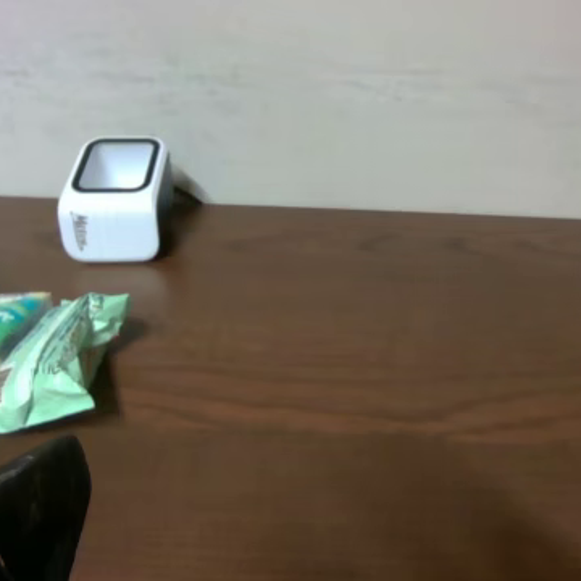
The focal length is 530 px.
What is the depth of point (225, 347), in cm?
38.8
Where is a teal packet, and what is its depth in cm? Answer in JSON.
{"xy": [36, 389], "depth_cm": 29.8}
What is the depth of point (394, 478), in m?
0.291
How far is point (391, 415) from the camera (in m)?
0.333
